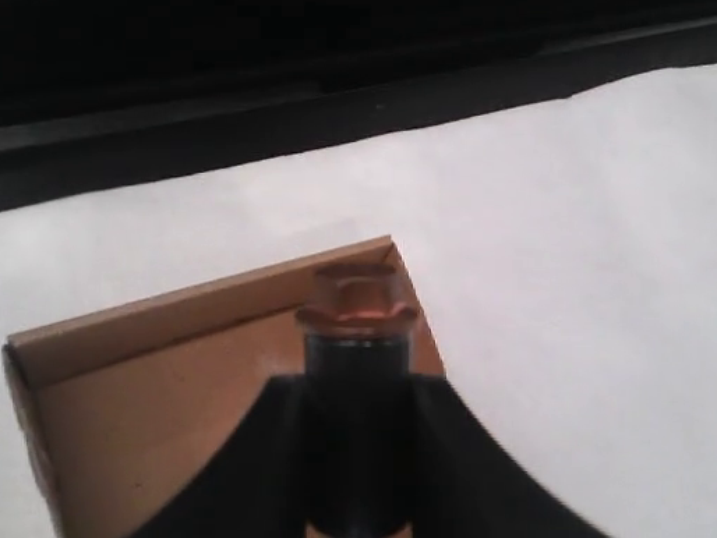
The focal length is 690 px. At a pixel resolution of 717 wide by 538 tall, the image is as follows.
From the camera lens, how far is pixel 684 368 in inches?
14.51

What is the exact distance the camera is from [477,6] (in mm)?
387

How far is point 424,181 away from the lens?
362 mm

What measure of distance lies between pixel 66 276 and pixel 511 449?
20.9 centimetres

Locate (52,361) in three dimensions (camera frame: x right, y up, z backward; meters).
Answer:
(-0.112, -0.034, -0.253)

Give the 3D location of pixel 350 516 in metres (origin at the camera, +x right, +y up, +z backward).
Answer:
(-0.001, -0.037, -0.106)

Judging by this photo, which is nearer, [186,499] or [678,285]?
[186,499]

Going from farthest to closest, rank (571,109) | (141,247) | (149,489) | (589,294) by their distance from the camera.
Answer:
(571,109) → (589,294) → (141,247) → (149,489)

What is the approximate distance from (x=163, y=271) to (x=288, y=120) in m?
0.106

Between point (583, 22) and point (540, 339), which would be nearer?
point (540, 339)

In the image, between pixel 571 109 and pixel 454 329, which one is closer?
pixel 454 329

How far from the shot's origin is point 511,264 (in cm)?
35.9

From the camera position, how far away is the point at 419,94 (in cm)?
38.8

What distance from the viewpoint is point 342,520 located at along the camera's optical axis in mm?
107

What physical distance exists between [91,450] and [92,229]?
0.303ft

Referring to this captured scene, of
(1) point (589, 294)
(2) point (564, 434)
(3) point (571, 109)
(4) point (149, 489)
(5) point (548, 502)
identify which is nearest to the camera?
(5) point (548, 502)

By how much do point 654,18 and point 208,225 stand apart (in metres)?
0.367

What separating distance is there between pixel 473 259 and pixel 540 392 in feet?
0.236

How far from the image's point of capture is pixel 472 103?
398 mm

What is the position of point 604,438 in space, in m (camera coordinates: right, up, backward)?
(0.118, -0.081, -0.338)

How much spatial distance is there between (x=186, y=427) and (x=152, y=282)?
0.063m

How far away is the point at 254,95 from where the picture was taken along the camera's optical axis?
0.343m

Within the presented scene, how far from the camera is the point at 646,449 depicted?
1.124ft
